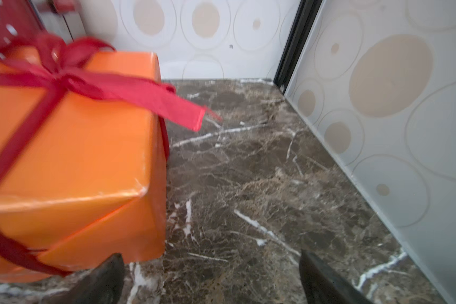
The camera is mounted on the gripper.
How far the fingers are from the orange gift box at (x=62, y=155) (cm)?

about 9.9 centimeters

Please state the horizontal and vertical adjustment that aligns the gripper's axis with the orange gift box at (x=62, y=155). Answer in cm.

left by 8.4 centimeters / up by 4.4 centimeters

